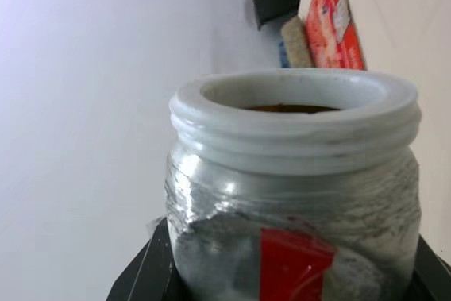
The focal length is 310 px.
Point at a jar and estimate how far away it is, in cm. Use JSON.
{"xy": [316, 221], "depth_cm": 5.4}
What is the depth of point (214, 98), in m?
0.065
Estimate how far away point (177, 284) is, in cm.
6.4
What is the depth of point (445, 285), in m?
0.060
